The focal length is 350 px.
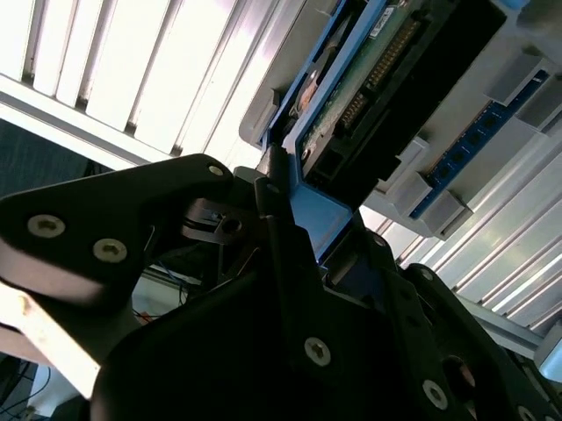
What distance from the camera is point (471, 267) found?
13.87 inches

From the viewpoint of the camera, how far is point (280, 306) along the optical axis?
2.73 inches

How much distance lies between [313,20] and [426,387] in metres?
0.233

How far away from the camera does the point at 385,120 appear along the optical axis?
104mm

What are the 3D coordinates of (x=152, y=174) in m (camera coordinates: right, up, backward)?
(-0.035, 0.009, -0.094)

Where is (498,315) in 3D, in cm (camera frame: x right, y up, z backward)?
(24.7, -12.1, -39.0)

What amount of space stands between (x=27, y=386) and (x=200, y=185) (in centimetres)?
214.7

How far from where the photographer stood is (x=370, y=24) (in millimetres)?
125

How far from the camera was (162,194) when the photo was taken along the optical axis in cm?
9.0

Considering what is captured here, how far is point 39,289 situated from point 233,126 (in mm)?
231

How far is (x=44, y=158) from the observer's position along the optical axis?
3.884ft

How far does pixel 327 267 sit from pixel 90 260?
0.291ft

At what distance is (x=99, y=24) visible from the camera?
0.241 metres

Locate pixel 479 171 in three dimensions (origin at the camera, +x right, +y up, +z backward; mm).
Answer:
(168, 31, -291)

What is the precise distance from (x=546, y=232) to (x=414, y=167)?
0.166 metres

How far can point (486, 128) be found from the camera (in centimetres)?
25.3

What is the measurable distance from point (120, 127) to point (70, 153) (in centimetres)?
106.8

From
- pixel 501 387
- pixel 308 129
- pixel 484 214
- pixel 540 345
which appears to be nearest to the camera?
pixel 501 387

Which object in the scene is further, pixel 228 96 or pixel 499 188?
pixel 499 188

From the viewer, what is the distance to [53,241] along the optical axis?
6.4 centimetres

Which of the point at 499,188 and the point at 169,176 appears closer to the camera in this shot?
the point at 169,176

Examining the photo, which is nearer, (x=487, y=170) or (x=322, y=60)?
(x=322, y=60)

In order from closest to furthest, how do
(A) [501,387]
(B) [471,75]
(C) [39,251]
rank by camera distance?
(C) [39,251] < (A) [501,387] < (B) [471,75]
